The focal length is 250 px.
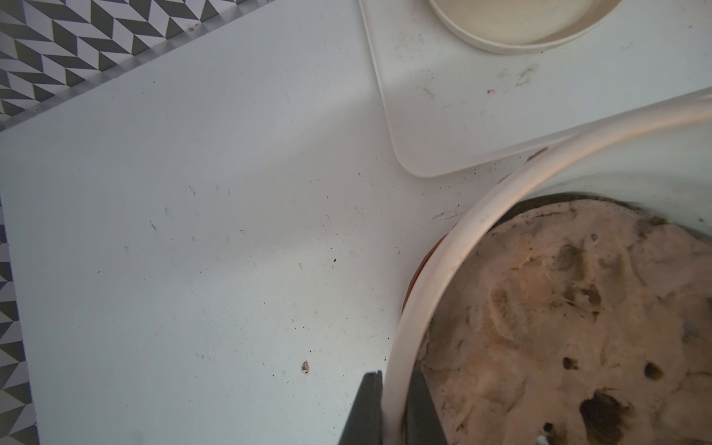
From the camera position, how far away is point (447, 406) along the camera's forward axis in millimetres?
101

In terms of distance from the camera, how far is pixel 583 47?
0.730 feet

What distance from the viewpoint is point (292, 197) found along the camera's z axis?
25.7 cm

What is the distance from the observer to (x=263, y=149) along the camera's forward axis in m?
0.27

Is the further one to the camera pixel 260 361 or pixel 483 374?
pixel 260 361

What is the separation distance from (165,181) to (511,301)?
359 mm

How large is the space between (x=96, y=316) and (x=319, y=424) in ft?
0.93

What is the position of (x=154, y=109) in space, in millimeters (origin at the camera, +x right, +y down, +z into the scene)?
(-263, -142, 298)

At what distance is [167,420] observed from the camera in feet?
0.86

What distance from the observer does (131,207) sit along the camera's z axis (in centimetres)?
29.1

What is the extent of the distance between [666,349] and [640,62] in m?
0.24

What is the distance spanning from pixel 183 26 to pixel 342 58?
0.21 m

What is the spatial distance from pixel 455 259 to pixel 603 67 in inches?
10.64

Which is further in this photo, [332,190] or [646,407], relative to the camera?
[332,190]

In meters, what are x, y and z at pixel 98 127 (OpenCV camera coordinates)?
(-0.343, -0.127, 0.310)

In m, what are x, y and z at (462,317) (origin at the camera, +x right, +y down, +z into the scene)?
(0.038, 0.033, 0.108)

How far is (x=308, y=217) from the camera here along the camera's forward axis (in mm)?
252

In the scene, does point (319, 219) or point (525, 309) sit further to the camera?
point (319, 219)

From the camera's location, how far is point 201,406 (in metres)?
0.26

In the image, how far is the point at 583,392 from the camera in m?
0.11

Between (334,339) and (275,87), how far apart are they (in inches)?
10.15
